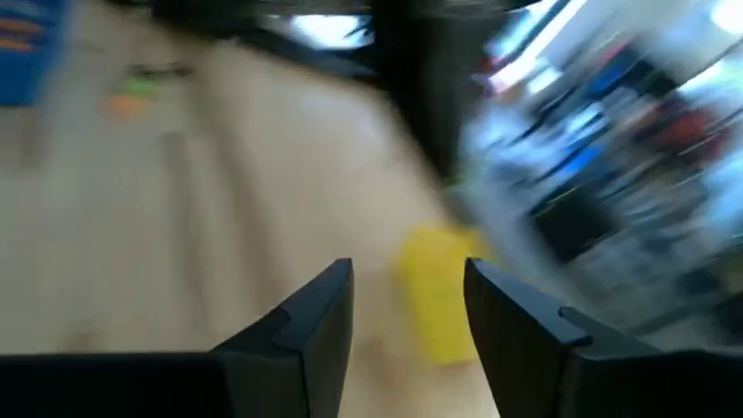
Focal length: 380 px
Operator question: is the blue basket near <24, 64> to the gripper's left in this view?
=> Yes
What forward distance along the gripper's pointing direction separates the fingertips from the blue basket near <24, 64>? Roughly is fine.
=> The blue basket near <24, 64>: 20 cm.
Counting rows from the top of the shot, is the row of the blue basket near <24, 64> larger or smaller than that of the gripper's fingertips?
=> The row number is smaller for the blue basket near <24, 64>.
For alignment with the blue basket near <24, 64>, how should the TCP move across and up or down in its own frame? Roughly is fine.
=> You'd move 27 cm left and 6 cm up.
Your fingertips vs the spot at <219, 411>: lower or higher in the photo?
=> The fingertips are higher in the photo.
